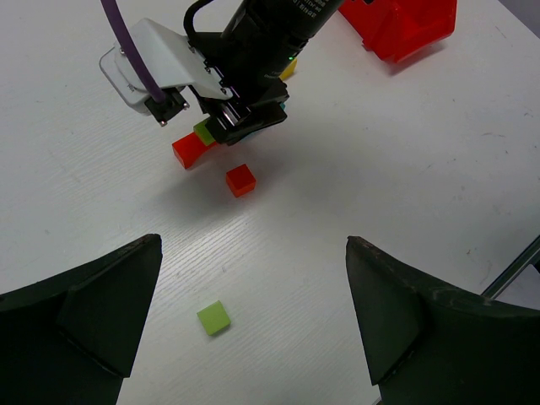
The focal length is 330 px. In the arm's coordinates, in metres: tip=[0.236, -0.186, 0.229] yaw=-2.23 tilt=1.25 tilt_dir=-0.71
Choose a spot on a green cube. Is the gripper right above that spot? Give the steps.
Green cube: pixel (214, 320)
Going straight down, the gripper lands at: (225, 293)
Offset right in the image ≈ -0.010 m
Offset up in the image ≈ -0.028 m
Image right, in the arm's axes = (cos(yaw), sin(yaw)) = (cos(-2.23), sin(-2.23)) = (-0.612, -0.790)
Image up, in the arm's axes = (-sin(yaw), cos(yaw)) = (0.790, -0.612)
Move = offset right × image right + offset up × image up = -0.010 × (-0.612, -0.790) + (-0.028) × (0.790, -0.612) = (-0.016, 0.025) m
New position = tip + move = (0.236, -0.186) + (-0.016, 0.025) = (0.220, -0.161) m
Distance to move = √((-0.016)² + 0.025²) = 0.030 m
Lined up (within 0.02 m)? 0.030 ≥ 0.02, so no
